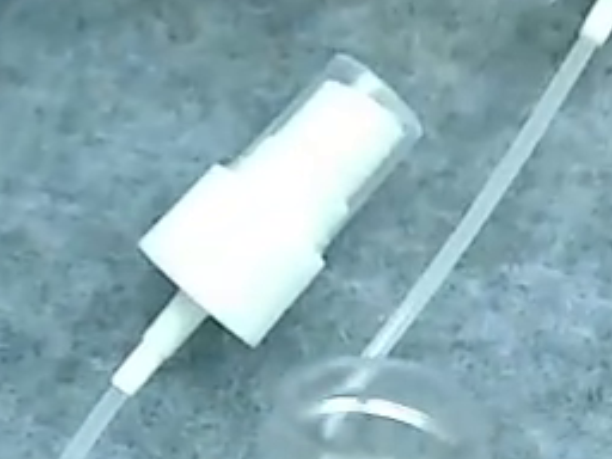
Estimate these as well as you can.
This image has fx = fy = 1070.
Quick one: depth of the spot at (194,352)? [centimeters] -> Around 17 cm.
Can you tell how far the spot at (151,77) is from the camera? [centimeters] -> It's roughly 17 cm from the lens.
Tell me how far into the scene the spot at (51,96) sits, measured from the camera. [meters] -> About 0.17 m.
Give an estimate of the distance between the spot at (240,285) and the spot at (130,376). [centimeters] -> I'd say 2 cm.
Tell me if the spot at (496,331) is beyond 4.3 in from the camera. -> yes
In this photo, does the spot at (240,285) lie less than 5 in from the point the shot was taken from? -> no
